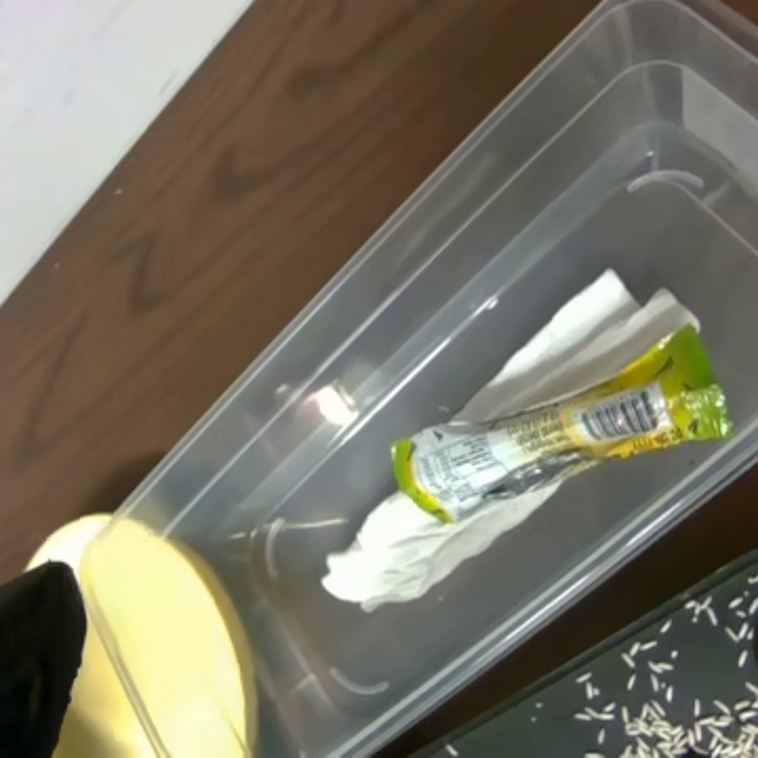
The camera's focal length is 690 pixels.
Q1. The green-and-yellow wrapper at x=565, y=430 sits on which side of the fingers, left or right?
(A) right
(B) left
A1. A

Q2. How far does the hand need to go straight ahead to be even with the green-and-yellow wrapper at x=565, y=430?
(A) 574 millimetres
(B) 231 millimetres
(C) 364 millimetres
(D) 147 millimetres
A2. D

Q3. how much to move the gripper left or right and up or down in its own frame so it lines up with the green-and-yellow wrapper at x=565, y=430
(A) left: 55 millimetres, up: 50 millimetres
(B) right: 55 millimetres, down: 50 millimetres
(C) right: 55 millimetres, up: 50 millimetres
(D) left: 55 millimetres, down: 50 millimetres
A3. B

